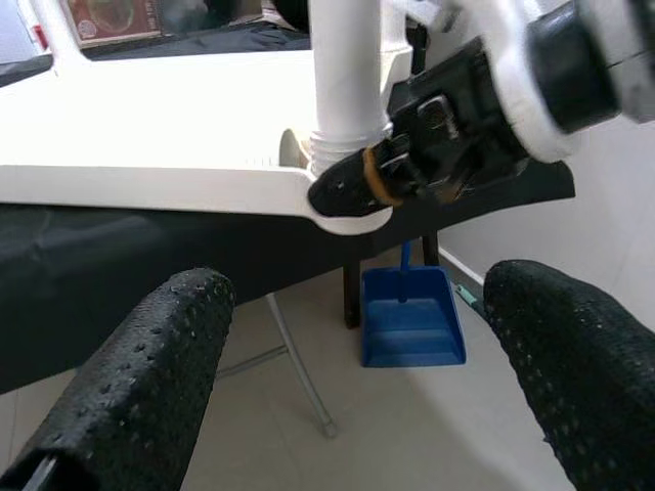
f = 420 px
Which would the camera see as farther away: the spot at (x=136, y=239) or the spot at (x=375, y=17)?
The spot at (x=136, y=239).
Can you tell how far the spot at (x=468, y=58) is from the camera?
Around 17.4 centimetres.
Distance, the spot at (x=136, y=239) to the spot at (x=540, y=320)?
Around 31.7 centimetres.
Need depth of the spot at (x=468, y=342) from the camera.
Around 107.4 centimetres.
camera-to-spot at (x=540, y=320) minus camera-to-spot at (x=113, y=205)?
Around -24.4 centimetres.
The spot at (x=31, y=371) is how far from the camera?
Around 34.8 centimetres.
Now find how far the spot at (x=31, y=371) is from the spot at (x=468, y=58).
Around 39.9 centimetres.
